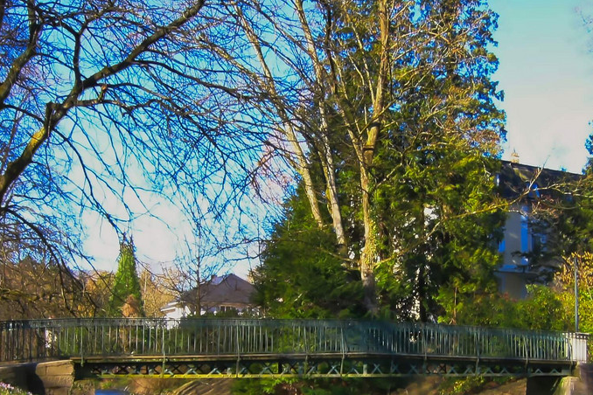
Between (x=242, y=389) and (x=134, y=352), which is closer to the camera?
(x=134, y=352)

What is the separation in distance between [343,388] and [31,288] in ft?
37.4

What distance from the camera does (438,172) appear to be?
28.1 metres

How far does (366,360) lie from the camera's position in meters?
19.9

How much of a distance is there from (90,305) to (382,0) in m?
12.2

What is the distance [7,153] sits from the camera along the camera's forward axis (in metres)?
13.3

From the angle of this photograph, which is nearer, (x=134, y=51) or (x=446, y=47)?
(x=134, y=51)

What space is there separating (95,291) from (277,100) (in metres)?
11.7

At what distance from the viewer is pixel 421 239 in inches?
1047

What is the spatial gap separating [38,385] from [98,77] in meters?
8.89

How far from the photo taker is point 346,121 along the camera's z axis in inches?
324

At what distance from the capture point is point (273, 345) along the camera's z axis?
20783 mm

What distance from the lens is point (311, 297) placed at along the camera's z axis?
2514cm

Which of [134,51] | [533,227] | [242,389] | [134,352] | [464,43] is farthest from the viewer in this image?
[533,227]

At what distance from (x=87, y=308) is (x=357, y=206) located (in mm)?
11347

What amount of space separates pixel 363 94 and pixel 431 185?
483 cm

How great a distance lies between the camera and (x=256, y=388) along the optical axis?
1180 inches

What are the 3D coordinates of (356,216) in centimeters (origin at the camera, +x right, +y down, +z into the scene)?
(212, 66, 2686)

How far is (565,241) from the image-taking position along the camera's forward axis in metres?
41.8

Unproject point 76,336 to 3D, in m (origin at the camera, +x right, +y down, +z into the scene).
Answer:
(-5.10, 3.34, 19.03)

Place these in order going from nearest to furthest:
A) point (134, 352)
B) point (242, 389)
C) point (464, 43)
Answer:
point (134, 352), point (464, 43), point (242, 389)

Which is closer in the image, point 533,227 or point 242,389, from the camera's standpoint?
point 242,389

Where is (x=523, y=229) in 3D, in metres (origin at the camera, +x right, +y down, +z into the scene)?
(14.95, 2.04, 49.61)
